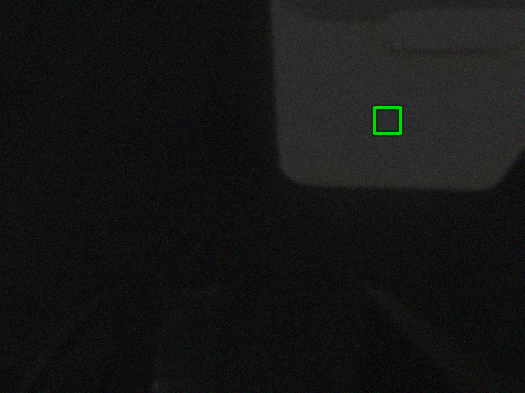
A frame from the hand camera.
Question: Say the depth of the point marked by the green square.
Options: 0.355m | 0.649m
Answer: 0.355m

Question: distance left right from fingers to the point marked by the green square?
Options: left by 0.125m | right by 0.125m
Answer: right by 0.125m

